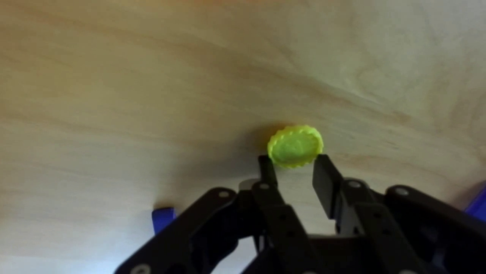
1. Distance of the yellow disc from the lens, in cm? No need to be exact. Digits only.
16
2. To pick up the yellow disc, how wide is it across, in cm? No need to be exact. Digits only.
3
